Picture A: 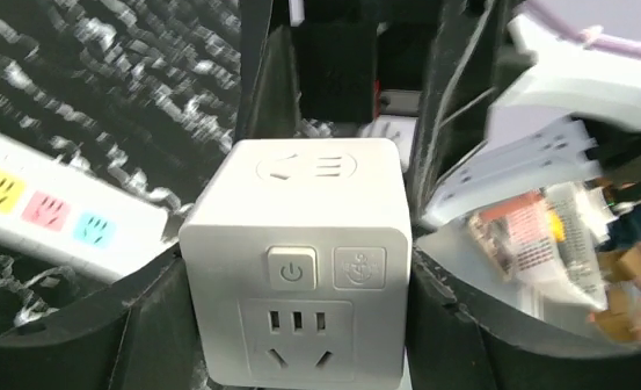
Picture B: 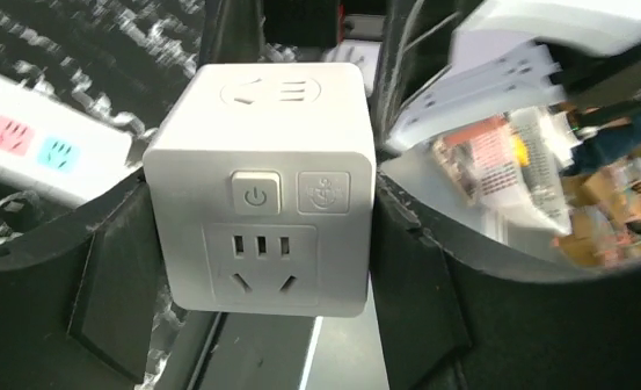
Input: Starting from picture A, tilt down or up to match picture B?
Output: down
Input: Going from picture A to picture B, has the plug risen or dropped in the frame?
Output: risen
